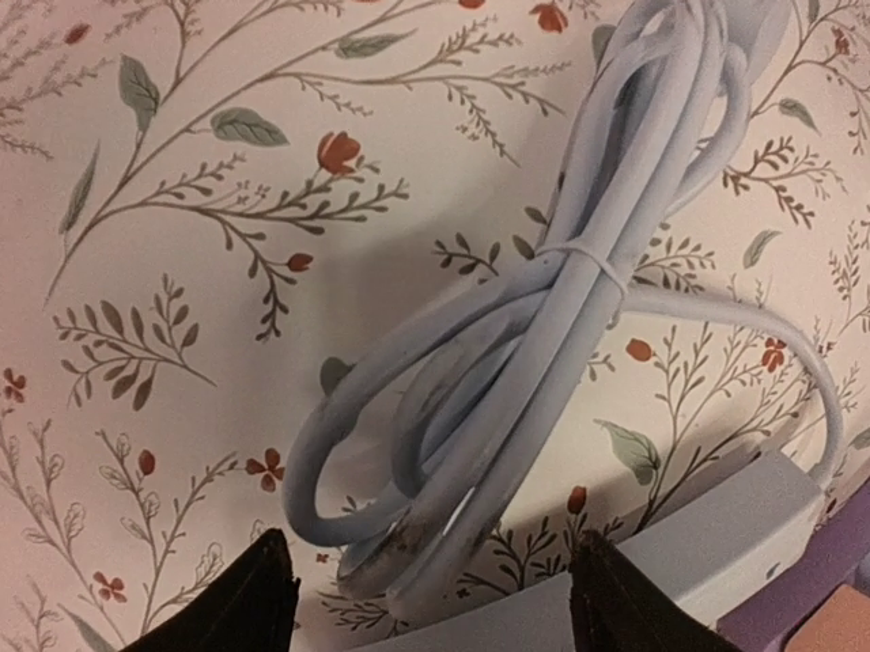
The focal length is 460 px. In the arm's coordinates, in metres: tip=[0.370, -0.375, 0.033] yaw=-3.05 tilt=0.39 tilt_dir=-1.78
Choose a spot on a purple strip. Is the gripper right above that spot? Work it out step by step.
Purple strip: at (763, 624)
Where the gripper would land: (432, 559)
Gap right in the image ≈ 0.137 m
Gap up in the image ≈ -0.071 m
Image right, in the arm's axes = (cos(yaw), sin(yaw)) = (cos(-3.05), sin(-3.05)) = (-0.996, -0.091)
Image up, in the arm's axes = (-sin(yaw), cos(yaw)) = (0.091, -0.996)
Move = gap right × image right + gap up × image up = 0.137 × (-0.996, -0.091) + (-0.071) × (0.091, -0.996) = (-0.143, 0.058) m
Target = tip + move = (0.370, -0.375) + (-0.143, 0.058) = (0.227, -0.317) m
Length of the move = √((-0.143)² + 0.058²) = 0.154 m
Lined up (within 0.02 m)? 0.154 ≥ 0.02, so no
